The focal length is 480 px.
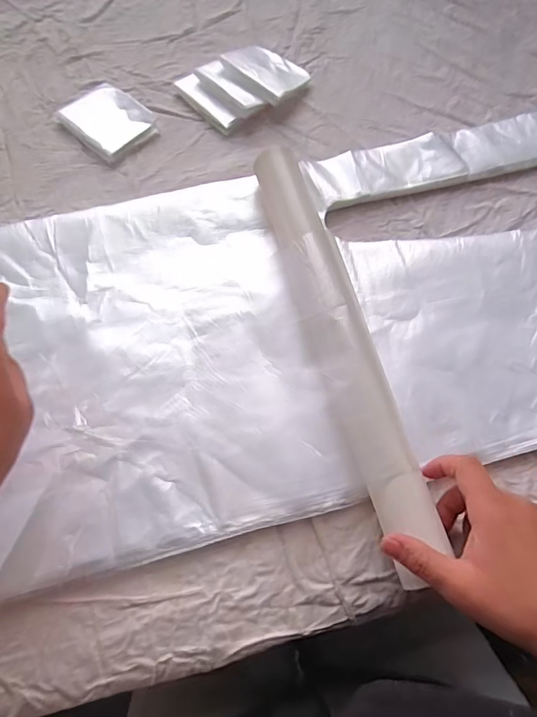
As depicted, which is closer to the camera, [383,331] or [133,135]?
[383,331]

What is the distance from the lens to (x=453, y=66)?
0.526 m

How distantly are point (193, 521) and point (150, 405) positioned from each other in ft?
0.304

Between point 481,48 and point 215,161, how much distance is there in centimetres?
33.4

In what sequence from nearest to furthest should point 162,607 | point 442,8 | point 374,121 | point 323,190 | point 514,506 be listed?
point 514,506 < point 162,607 < point 323,190 < point 374,121 < point 442,8

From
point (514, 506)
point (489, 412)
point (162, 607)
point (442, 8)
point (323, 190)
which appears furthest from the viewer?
point (442, 8)

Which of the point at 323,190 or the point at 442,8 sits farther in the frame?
the point at 442,8

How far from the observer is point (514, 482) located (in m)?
0.366

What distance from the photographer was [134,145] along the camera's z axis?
47.3 cm

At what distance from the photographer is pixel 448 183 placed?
1.509 ft

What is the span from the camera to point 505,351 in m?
0.398

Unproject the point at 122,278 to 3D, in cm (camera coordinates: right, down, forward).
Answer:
(-12.5, -6.9, 41.2)

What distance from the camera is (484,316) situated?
408 millimetres

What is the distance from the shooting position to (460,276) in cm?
42.0

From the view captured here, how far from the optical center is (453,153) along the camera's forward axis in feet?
1.522

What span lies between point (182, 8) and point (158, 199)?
0.911ft

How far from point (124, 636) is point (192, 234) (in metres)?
0.320

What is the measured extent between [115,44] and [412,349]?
46.2cm

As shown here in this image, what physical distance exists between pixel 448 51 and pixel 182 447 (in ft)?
1.704

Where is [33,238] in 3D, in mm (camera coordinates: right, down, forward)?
(-206, -105, 419)

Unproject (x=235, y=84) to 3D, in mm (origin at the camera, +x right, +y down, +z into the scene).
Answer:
(-33, -274, 481)

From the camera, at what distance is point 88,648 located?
0.324 meters

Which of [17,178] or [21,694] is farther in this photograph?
[17,178]
